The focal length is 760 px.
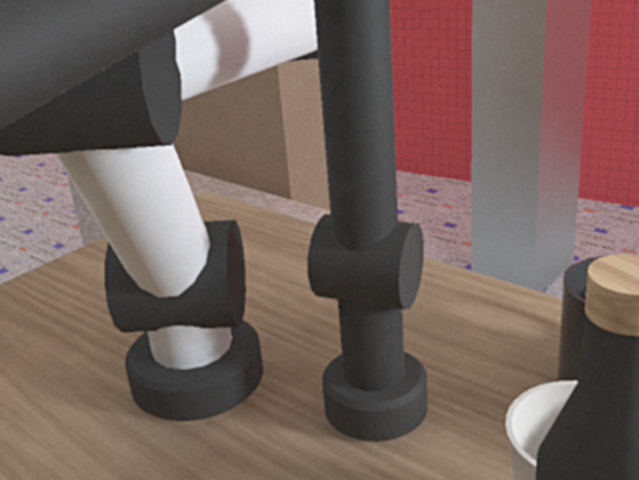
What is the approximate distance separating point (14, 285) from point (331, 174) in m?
0.474

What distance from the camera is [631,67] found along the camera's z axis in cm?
270.9

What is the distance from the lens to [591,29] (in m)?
2.729

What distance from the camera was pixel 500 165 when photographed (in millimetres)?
2261

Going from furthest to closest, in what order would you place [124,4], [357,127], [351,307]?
[351,307] > [357,127] > [124,4]

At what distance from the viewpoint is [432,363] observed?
24.59 inches

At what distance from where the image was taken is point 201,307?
0.548 meters

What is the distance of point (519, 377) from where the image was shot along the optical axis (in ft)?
1.966

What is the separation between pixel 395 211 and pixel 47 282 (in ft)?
1.525

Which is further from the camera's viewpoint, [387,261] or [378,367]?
[378,367]

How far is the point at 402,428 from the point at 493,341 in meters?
0.145

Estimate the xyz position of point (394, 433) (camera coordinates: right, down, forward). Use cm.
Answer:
(5.3, 13.7, 54.0)

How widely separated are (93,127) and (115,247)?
14.4cm

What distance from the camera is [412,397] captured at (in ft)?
1.764

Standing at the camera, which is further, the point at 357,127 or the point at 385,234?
the point at 385,234

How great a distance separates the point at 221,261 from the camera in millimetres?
542

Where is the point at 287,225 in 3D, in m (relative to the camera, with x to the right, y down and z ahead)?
(-0.037, -0.018, 0.885)
